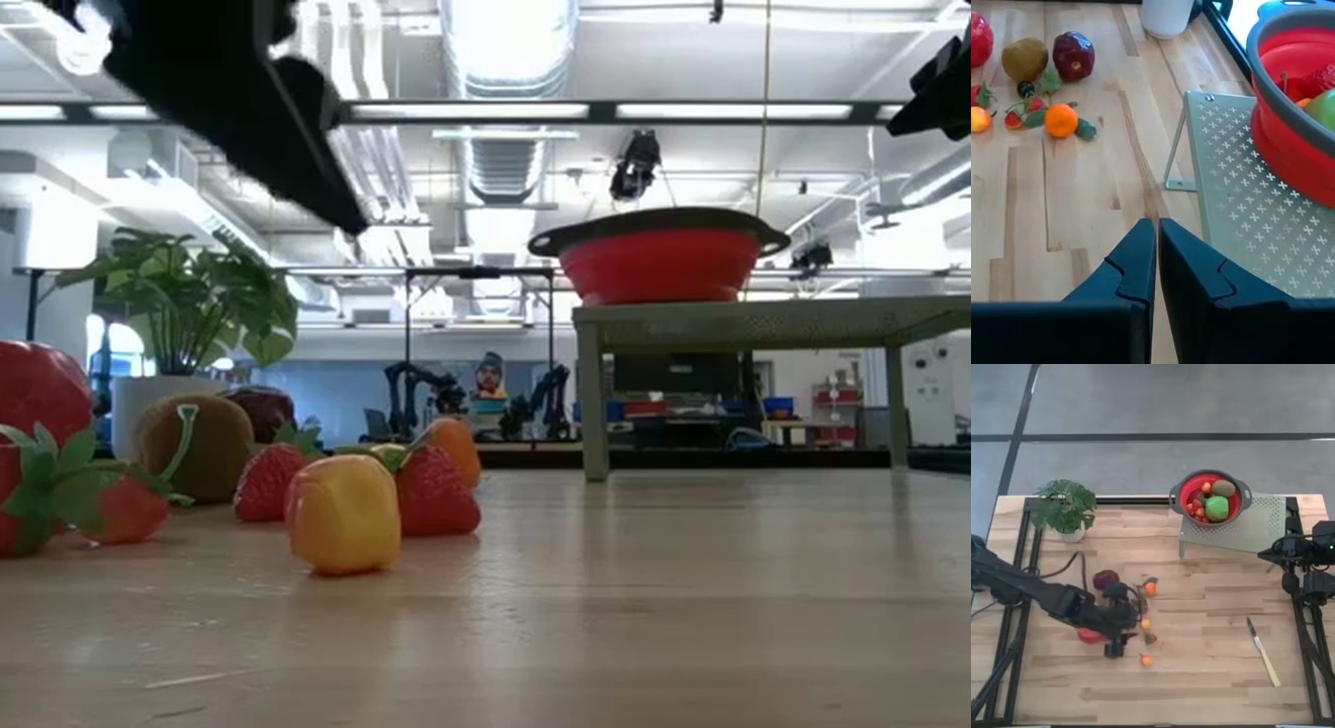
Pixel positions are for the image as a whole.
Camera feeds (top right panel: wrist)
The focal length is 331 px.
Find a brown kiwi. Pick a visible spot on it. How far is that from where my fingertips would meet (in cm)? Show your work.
Where the fingertips would meet: at (1162, 237), depth ≈ 10.9 cm
Brown kiwi: at (1024, 58), depth ≈ 47.4 cm
Forward = object depth - fingertip depth = 47.4 - 10.9 = 36.5 cm
Right of the fingertips ≈ -16.4 cm
Down from the fingertips ≈ -19.6 cm
Distance = √(forward² + right² + down²) = √(36.5² + (-16.4)² + (-19.6)²) = 44.6 cm
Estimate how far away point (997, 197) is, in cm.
38.0
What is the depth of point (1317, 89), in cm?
28.4
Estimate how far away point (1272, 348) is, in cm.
3.8
